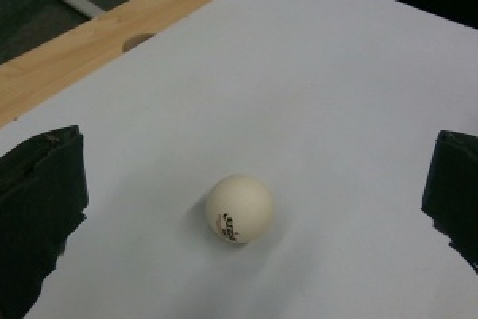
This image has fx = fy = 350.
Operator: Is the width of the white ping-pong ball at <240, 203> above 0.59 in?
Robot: yes
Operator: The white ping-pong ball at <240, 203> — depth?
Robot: Estimated at 18.9 cm.
